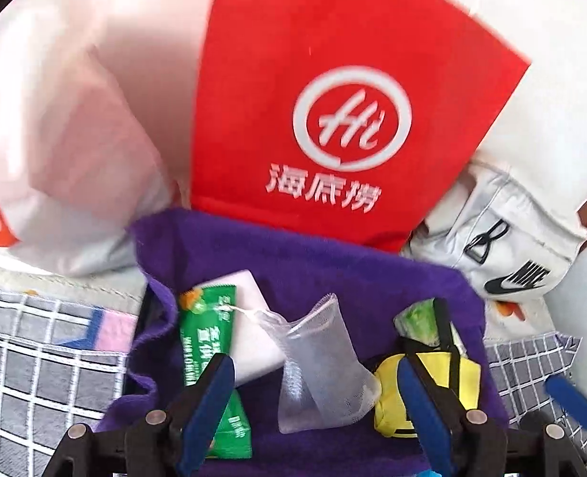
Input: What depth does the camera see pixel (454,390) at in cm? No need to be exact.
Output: 20 centimeters
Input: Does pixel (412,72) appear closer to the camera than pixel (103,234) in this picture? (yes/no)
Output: yes
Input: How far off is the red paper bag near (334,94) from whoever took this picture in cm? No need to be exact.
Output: 18 centimeters
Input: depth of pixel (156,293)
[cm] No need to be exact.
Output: 20 centimeters
